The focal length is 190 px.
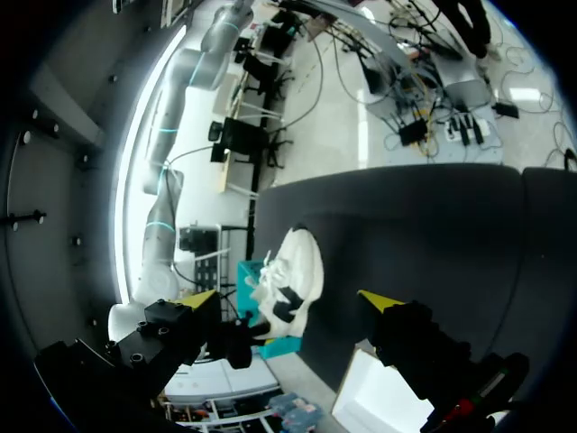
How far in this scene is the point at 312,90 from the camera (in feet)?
6.764

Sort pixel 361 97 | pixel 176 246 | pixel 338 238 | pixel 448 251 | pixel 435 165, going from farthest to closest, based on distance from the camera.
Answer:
1. pixel 176 246
2. pixel 361 97
3. pixel 338 238
4. pixel 435 165
5. pixel 448 251

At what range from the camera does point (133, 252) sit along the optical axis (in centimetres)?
248.3

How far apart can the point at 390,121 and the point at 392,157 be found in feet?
0.791

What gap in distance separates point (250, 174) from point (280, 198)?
266.2 cm

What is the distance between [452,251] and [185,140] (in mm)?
3575

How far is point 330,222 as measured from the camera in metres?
0.565

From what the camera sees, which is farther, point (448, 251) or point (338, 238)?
point (338, 238)

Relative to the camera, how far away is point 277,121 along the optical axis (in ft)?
9.497

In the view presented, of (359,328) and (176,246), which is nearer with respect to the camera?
(359,328)

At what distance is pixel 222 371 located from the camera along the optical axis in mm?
2342

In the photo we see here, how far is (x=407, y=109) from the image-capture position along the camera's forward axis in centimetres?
84.6

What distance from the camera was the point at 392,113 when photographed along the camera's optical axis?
88.7 centimetres

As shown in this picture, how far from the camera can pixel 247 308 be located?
944mm

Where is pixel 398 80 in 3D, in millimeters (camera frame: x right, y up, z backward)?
(591, 775, -701)

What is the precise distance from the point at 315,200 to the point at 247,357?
506 millimetres

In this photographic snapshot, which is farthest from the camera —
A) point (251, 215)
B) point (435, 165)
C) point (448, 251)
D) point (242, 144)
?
point (251, 215)

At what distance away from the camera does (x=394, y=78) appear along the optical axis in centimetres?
71.5

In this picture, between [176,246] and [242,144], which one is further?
[176,246]

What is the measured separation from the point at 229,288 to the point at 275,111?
134.07 inches

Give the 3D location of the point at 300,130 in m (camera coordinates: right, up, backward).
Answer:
(0.135, 1.180, -2.251)

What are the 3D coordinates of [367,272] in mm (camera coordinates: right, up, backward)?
(189, -124, -428)

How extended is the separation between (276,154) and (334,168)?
1.392 metres
